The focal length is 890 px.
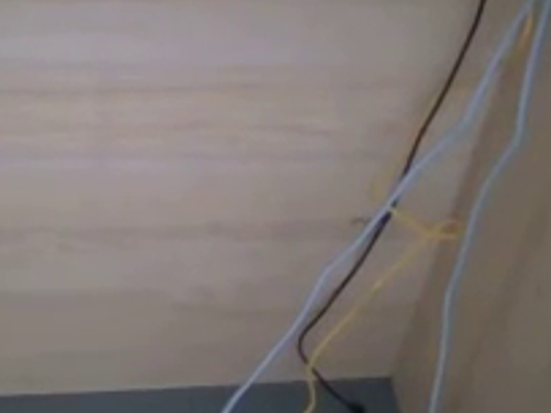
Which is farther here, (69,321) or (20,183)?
(69,321)

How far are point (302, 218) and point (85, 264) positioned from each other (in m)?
0.264

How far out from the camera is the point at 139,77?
0.888 metres

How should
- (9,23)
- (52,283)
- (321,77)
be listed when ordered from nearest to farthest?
(9,23) → (321,77) → (52,283)

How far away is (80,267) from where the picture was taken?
1.067m

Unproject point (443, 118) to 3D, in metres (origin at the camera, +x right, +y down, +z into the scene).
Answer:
(0.174, -0.091, 0.975)

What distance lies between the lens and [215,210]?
1.033 metres

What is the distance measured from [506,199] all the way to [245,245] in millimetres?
306

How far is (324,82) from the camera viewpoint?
0.930 meters

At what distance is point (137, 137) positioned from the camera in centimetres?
94.1

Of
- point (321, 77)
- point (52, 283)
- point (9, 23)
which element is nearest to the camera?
point (9, 23)

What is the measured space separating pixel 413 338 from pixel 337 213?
0.256 m

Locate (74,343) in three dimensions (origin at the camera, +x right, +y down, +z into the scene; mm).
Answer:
(-268, 183, 1169)

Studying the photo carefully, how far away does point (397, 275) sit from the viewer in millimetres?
1158

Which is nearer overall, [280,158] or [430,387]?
[280,158]

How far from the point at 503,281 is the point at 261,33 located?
0.363 m

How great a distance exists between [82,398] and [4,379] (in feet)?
0.363

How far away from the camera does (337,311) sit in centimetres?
119.2

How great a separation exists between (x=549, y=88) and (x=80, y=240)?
53.2 cm

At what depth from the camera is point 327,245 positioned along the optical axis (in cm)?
110.3

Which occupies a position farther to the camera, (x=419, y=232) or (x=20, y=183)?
(x=419, y=232)

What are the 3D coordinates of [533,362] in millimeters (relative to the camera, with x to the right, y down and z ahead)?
(253, 157, 917)

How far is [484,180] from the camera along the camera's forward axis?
3.275ft
